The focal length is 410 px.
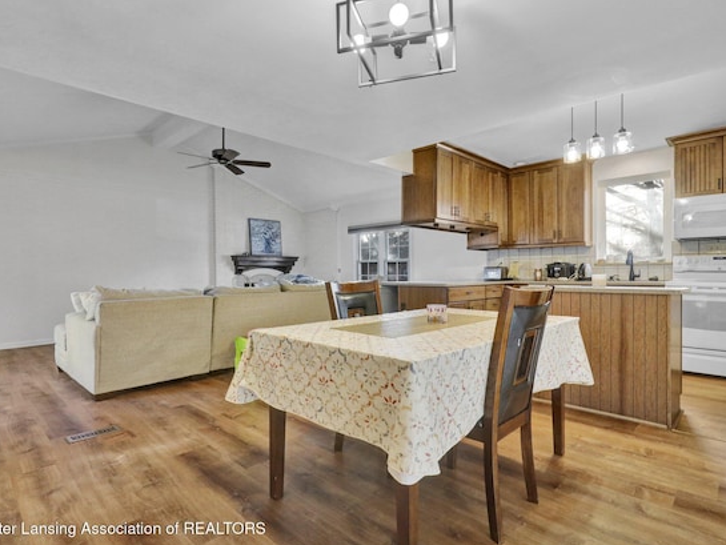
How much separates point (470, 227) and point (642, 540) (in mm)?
4004

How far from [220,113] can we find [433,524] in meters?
3.03

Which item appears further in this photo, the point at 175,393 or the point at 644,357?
the point at 175,393

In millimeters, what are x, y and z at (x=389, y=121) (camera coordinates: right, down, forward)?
(214, -1242, 3350)

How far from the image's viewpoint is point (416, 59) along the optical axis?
93.6 inches

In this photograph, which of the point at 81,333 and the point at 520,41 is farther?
the point at 81,333

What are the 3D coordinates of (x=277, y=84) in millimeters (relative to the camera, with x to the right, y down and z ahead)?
(-571, -1252, 2676)

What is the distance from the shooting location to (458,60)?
2.39m

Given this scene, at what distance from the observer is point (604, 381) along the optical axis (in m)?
2.93

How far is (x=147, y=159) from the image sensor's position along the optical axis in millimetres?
6757

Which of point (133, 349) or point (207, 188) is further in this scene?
point (207, 188)

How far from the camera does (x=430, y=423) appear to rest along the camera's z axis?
1.26 meters

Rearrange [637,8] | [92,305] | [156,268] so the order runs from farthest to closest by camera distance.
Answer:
[156,268]
[92,305]
[637,8]

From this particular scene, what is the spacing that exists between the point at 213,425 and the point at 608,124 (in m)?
4.42

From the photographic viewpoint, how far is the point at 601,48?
2263 millimetres

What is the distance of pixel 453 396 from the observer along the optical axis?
54.3 inches

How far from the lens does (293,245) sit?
8990mm

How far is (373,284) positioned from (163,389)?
7.53 ft

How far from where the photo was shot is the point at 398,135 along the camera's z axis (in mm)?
3673

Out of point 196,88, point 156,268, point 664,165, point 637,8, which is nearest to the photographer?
point 637,8

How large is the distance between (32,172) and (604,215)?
7.80m

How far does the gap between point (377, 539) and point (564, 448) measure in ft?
4.35

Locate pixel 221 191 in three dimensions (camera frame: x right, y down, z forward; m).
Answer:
(-2.75, -1.58, 7.77)
